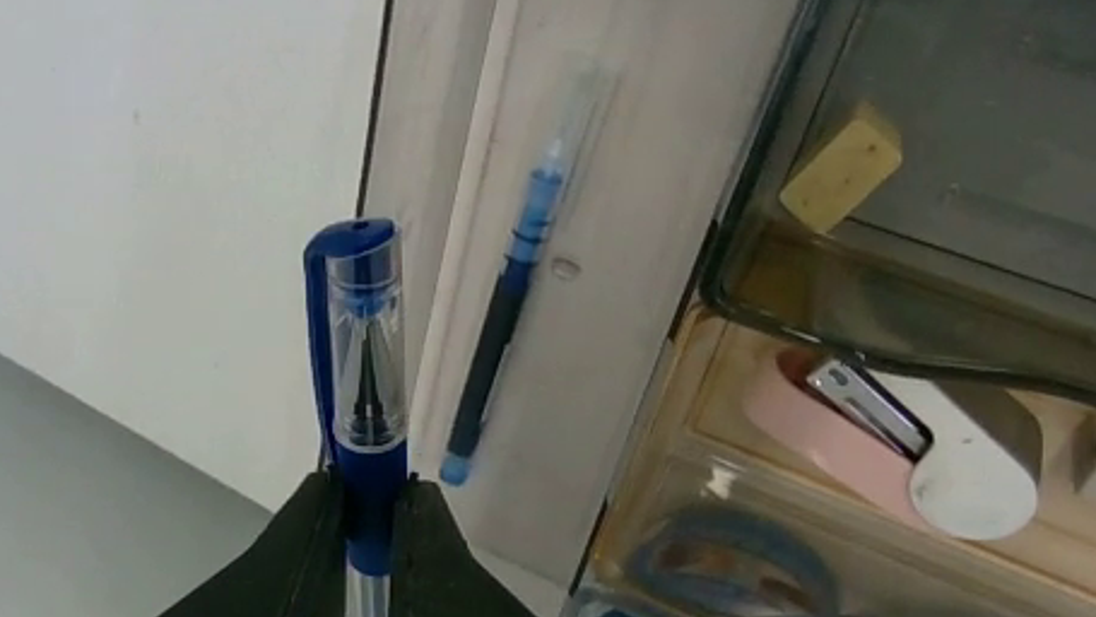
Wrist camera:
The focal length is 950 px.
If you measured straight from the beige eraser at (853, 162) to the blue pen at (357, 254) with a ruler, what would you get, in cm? The actual distance between the beige eraser at (853, 162) and the blue pen at (357, 254) is close to 12.3 cm.
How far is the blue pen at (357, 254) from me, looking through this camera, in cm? The distance from the camera to the blue pen at (357, 254) is 11.3 cm.
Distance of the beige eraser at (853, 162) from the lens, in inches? In this image, the depth of the beige eraser at (853, 162) is roughly 7.4 in.
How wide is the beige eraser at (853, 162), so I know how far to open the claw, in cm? The width across the beige eraser at (853, 162) works out to 1.3 cm.
